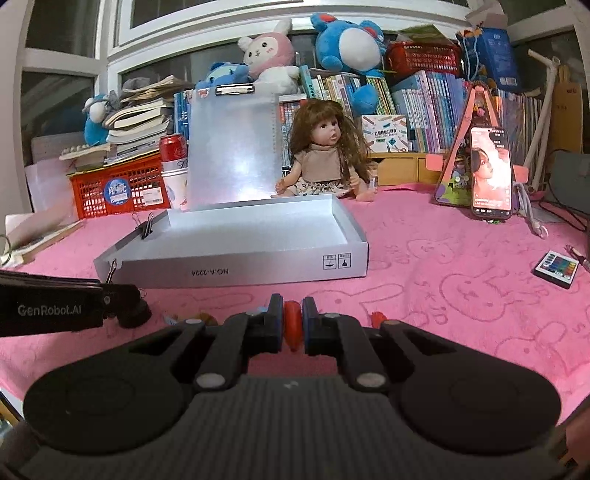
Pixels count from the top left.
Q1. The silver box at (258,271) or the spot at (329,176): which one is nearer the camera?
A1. the silver box at (258,271)

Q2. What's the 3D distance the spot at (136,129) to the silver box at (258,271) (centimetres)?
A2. about 59.4cm

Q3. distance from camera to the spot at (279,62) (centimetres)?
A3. about 65.6cm

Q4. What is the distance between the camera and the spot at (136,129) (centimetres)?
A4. about 59.7cm

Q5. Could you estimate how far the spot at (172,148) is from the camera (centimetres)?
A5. about 56.3cm

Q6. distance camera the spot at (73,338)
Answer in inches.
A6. about 7.0in

